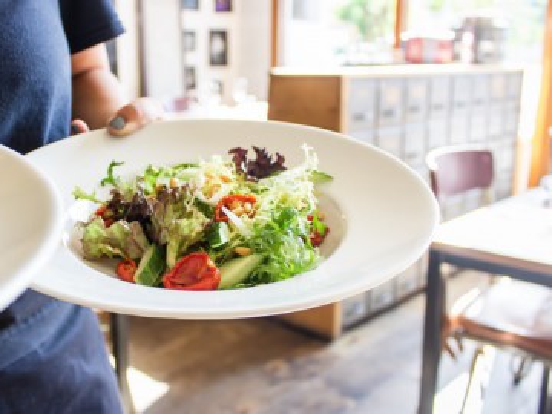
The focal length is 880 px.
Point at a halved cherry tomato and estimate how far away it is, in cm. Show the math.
Position in the image: (193, 273)
Endpoints: (163, 279), (218, 269)
Apparent span = sqrt((218 - 163)**2 + (279 - 269)**2) = 56 px
Physical span ~ 3.8 cm
Depth = focal length * physical span / apparent span = 880 * 3.8 / 56 = 59.7 cm
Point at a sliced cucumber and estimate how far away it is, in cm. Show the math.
Position in the image: (238, 269)
Endpoints: (218, 285), (262, 255)
Apparent span = sqrt((262 - 218)**2 + (285 - 255)**2) = 53 px
Physical span ~ 3.8 cm
Depth = focal length * physical span / apparent span = 880 * 3.8 / 53 = 63.1 cm
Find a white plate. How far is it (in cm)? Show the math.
Position in the image: (353, 212)
Endpoints: (65, 218), (436, 218)
Apparent span = 436 - 65 = 371 px
Physical span ~ 25.9 cm
Depth = focal length * physical span / apparent span = 880 * 25.9 / 371 = 61.4 cm
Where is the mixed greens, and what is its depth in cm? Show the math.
Position in the image: (209, 223)
Endpoints: (83, 232), (319, 213)
Apparent span = sqrt((319 - 83)**2 + (232 - 213)**2) = 237 px
Physical span ~ 17.6 cm
Depth = focal length * physical span / apparent span = 880 * 17.6 / 237 = 65.4 cm
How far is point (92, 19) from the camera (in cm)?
76.0
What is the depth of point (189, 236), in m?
0.640
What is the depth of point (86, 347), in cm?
70.0
